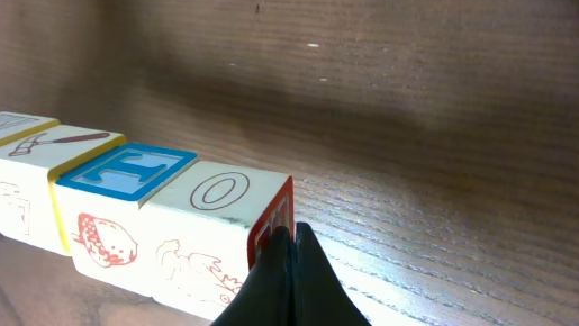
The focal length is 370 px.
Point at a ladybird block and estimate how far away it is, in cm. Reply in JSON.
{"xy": [103, 190], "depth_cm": 10.0}
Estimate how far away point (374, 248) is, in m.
0.154
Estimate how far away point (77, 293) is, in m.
0.218
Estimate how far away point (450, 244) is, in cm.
14.3
